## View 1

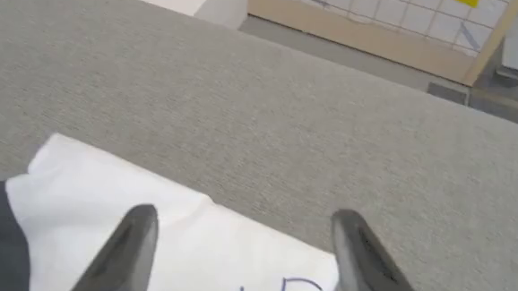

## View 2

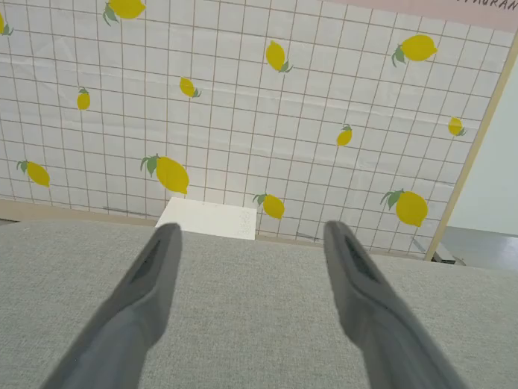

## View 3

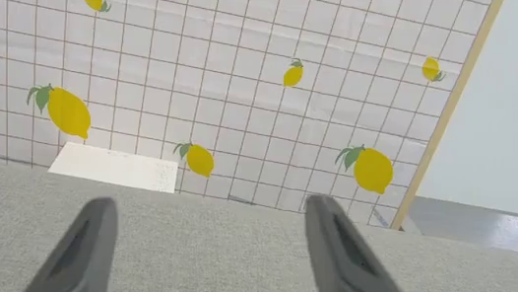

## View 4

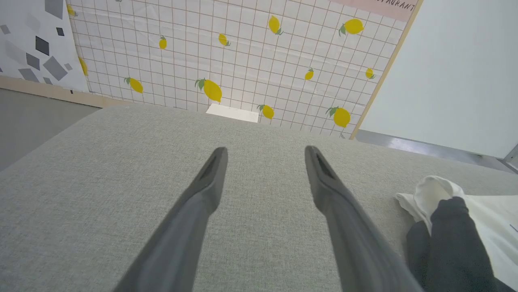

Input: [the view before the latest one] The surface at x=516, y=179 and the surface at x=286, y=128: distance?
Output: The surface at x=286, y=128 lies at a distance from the surface at x=516, y=179 of about 0.672 metres.
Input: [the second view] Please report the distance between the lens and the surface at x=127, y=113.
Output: The surface at x=127, y=113 lies at roughly 0.847 metres from the camera.
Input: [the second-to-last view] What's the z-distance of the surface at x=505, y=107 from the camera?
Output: The camera is separated from the surface at x=505, y=107 by 1.182 metres.
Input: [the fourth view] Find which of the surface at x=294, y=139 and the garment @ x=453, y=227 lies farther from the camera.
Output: Between the garment @ x=453, y=227 and the surface at x=294, y=139, the one that lies farther from the camera is the surface at x=294, y=139.
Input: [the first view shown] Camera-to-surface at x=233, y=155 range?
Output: The camera depth at the surface at x=233, y=155 is 0.296 metres.
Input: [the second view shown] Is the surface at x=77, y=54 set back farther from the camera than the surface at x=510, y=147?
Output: No
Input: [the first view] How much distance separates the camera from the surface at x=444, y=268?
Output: The depth of the surface at x=444, y=268 is 0.256 metres.
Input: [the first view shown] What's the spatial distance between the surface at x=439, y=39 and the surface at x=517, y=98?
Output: A straight line from the surface at x=439, y=39 to the surface at x=517, y=98 would be 0.196 metres long.
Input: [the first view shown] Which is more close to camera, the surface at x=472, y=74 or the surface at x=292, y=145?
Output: Comparing the surface at x=472, y=74 and the surface at x=292, y=145, the smaller distance from the camera belongs to the surface at x=292, y=145.
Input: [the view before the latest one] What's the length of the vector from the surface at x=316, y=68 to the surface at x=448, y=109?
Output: The direct distance between the surface at x=316, y=68 and the surface at x=448, y=109 works out to 0.260 metres.
